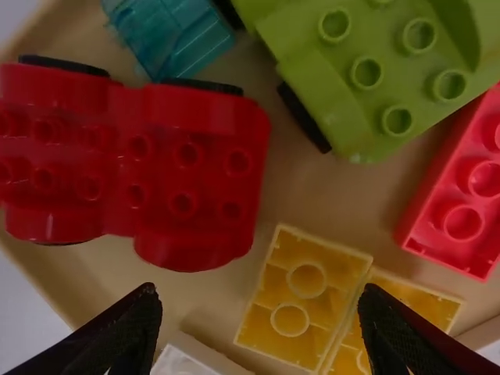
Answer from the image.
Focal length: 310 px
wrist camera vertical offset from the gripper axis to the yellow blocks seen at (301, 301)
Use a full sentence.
In the end effector frame, the vertical misalignment between the approach axis and the yellow blocks seen at (301, 301) is 0.7 cm down.
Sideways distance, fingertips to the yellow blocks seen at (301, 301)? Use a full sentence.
The side offset from the fingertips to the yellow blocks seen at (301, 301) works out to 1.5 cm to the right.
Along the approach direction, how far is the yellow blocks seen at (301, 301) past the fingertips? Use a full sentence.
The along-axis distance from the fingertips to the yellow blocks seen at (301, 301) works out to 0.7 cm.
